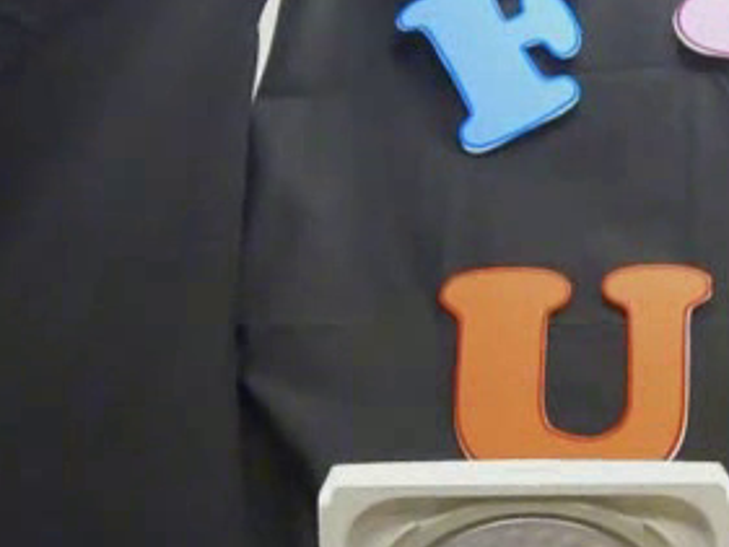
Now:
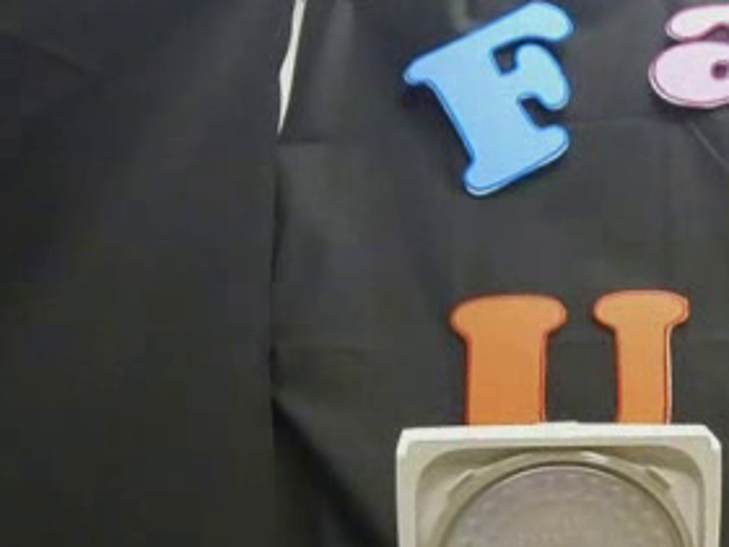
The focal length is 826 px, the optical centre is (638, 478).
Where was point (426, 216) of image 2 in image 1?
[417, 177]
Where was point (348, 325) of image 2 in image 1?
[326, 299]
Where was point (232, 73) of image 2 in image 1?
[204, 26]
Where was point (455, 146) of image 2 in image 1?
[451, 99]
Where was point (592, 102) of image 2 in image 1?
[608, 50]
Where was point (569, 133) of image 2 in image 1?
[580, 84]
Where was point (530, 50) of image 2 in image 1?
out of view
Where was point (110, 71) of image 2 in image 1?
[61, 27]
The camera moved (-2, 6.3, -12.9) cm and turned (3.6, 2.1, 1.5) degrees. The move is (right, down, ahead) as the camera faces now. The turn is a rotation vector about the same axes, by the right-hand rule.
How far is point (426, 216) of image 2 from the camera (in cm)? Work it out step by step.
Match in image 1: (417, 177)
Lens distortion: too large to triangulate
Estimated depth ≈ 107.1 cm
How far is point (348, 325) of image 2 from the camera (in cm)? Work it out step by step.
Match in image 1: (326, 299)
Lens distortion: too large to triangulate
Estimated depth ≈ 105.4 cm
